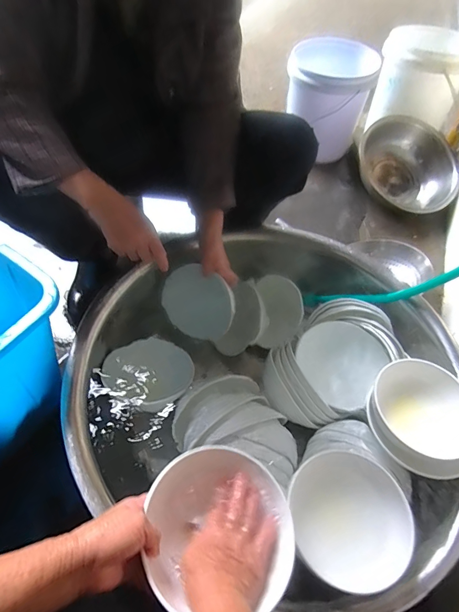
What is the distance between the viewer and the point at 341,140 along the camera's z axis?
51.24 inches

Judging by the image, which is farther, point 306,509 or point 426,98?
point 426,98

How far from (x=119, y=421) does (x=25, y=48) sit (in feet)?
1.951

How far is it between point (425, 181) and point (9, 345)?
1250 millimetres

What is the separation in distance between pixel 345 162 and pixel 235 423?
107.5 centimetres

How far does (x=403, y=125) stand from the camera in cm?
119.0

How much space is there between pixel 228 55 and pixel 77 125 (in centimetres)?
29.6

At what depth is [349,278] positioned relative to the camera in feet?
3.230

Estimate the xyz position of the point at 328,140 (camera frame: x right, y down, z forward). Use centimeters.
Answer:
(33.4, -55.9, 128.2)

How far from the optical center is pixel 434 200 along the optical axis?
47.70 inches

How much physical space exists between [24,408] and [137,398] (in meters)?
0.188

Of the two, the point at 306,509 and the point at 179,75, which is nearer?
the point at 306,509

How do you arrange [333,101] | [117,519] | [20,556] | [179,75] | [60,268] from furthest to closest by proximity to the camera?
1. [333,101]
2. [60,268]
3. [179,75]
4. [117,519]
5. [20,556]

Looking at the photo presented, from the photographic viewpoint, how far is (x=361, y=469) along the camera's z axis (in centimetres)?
60.0

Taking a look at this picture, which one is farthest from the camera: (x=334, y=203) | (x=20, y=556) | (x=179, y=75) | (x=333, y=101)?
(x=334, y=203)

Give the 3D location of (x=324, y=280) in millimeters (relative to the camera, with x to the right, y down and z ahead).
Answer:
(251, -68, 1000)

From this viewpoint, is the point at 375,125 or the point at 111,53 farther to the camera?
the point at 375,125

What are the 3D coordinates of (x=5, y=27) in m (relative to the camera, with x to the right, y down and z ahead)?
(-0.320, -0.398, 0.542)

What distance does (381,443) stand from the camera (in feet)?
2.118

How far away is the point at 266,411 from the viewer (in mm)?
679

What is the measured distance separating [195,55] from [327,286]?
2.003 feet

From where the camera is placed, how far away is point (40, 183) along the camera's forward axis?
58.0 centimetres

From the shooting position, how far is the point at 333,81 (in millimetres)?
1154
